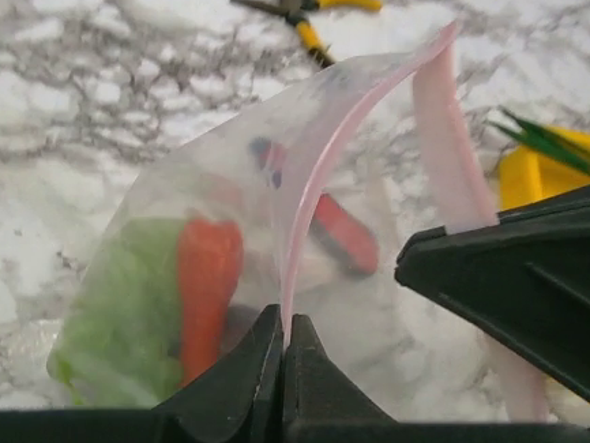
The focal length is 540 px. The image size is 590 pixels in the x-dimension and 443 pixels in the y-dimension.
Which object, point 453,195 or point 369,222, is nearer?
point 453,195

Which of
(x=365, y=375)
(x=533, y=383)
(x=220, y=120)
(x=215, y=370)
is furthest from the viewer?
(x=220, y=120)

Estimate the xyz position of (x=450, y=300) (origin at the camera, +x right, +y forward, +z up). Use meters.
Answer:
(0.047, 0.159, -0.024)

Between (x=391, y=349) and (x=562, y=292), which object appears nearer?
(x=562, y=292)

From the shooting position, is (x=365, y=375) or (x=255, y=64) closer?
(x=365, y=375)

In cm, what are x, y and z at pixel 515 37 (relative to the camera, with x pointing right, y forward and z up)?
(26.7, 65.3, 22.2)

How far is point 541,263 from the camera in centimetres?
14.8

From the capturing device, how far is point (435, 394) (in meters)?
0.468

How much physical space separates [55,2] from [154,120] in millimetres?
133

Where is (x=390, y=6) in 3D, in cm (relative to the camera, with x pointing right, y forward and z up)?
(10.5, 60.0, 23.6)

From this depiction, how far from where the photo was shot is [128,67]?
0.474 metres

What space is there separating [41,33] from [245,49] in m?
0.176

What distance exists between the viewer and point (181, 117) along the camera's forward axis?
475 millimetres

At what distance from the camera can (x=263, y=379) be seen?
0.091 m

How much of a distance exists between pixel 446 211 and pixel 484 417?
38.6 centimetres

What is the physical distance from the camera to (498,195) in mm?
563

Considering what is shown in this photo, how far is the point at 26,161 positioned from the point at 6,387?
17.1 centimetres

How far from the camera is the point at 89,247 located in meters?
0.414

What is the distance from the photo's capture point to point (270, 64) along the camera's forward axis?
52.3 centimetres

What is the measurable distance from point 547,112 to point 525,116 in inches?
1.42

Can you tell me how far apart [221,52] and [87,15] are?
0.386 ft

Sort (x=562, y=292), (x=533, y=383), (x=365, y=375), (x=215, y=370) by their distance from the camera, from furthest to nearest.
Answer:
(x=365, y=375) > (x=533, y=383) > (x=562, y=292) > (x=215, y=370)

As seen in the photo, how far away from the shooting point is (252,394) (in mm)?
84
